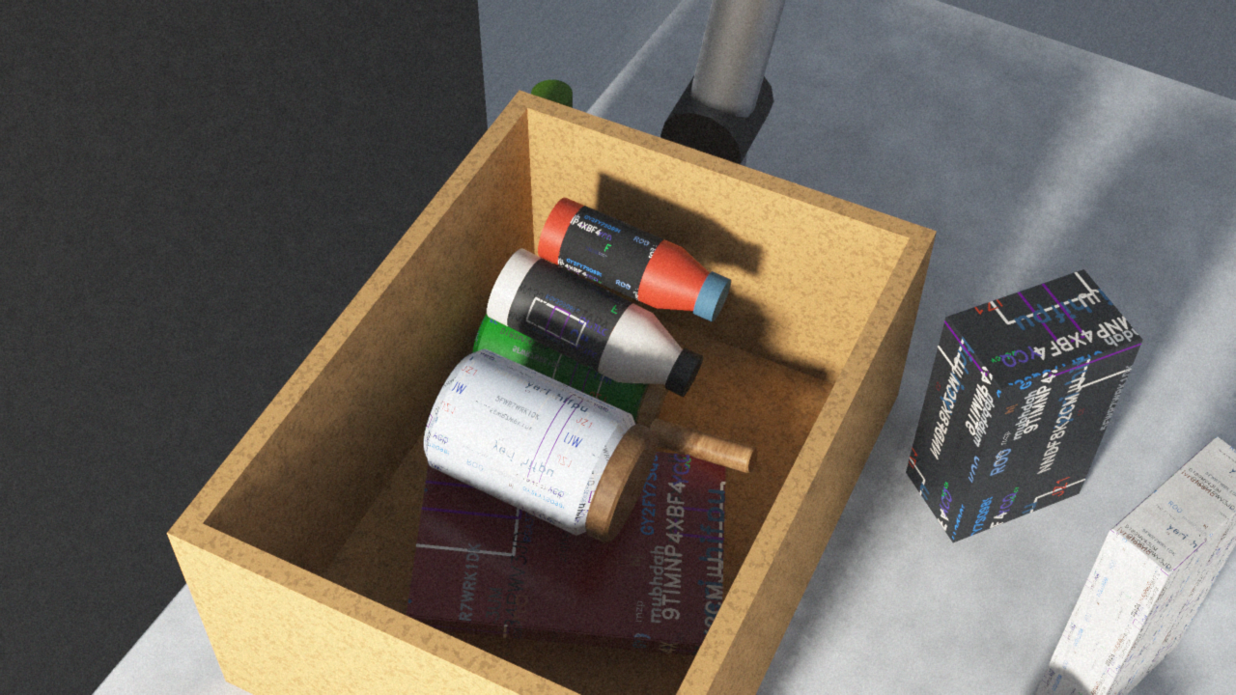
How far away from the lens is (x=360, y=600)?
2.695 ft

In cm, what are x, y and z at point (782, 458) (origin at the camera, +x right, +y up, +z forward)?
(11.4, -7.7, 108.6)

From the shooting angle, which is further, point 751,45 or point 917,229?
point 751,45

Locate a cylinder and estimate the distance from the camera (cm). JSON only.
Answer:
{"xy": [705, 446], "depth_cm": 100.2}

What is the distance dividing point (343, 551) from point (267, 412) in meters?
0.17

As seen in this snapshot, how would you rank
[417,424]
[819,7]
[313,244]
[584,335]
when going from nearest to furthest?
[584,335] → [417,424] → [819,7] → [313,244]

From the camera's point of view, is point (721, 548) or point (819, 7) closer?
point (721, 548)

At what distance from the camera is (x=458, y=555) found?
0.96 m

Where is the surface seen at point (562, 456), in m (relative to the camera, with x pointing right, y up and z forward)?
(-0.032, -0.063, 0.912)

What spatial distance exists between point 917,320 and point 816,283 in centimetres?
14.4

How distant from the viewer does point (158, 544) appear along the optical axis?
1580mm

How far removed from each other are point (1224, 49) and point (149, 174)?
6.006 feet

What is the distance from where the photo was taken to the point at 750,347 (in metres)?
1.14

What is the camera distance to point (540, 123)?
1.07m

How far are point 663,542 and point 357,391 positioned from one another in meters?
0.21

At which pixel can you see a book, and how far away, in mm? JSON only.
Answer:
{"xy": [572, 575], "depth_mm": 957}

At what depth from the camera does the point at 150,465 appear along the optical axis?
1.51 meters

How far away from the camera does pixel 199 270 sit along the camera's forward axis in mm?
1455

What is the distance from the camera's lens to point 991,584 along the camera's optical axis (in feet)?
3.37
